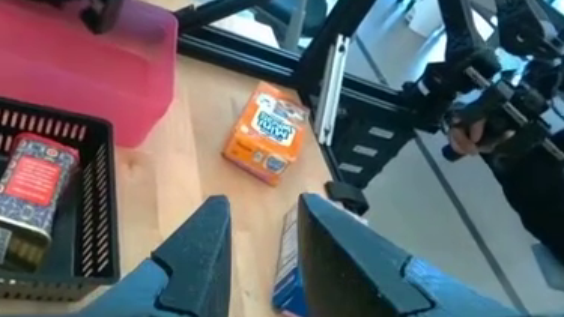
- Which half of a mirrored copy of this photo contains the basket at column 80, row 265, right or left?
Options: left | right
- right
- Would a person facing the camera need to reach to their right to get the basket at column 80, row 265?
Options: yes | no
- yes
